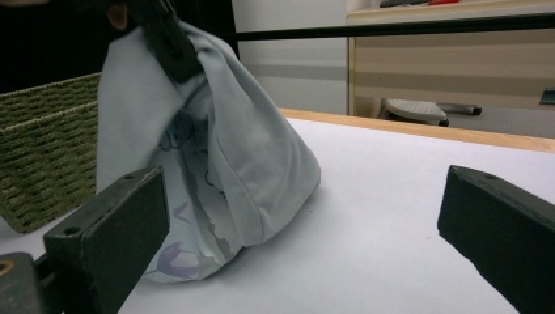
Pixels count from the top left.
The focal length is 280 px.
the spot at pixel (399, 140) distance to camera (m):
0.431
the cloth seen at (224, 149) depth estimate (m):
0.210
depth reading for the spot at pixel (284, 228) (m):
0.291
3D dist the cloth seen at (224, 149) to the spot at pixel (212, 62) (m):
0.062
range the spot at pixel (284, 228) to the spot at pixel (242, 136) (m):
0.123
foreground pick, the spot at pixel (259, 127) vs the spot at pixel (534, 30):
spot at pixel (259, 127)
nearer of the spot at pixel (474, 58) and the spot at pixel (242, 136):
spot at pixel (242, 136)
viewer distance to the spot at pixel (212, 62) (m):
0.198
